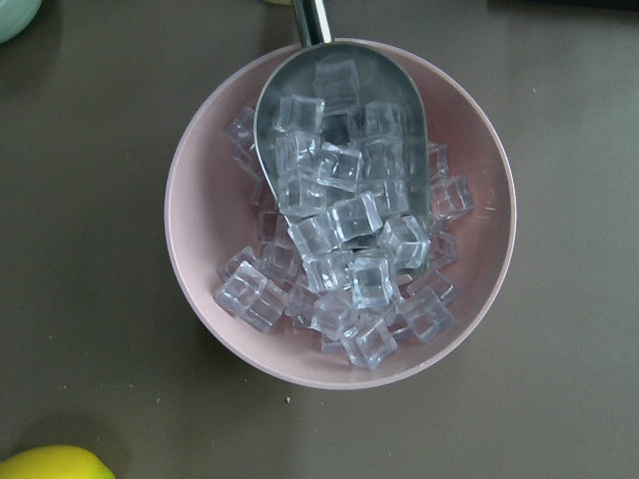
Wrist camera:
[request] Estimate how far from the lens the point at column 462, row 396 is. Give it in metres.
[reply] 0.344 m
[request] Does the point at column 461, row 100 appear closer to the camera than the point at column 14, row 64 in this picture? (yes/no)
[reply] yes
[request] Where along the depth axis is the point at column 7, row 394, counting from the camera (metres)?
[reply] 0.355 m
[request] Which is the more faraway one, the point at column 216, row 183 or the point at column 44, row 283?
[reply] the point at column 44, row 283
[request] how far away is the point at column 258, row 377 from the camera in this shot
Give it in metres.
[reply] 0.350 m
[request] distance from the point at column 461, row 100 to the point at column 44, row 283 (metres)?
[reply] 0.334 m
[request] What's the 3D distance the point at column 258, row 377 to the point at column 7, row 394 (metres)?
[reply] 0.195 m
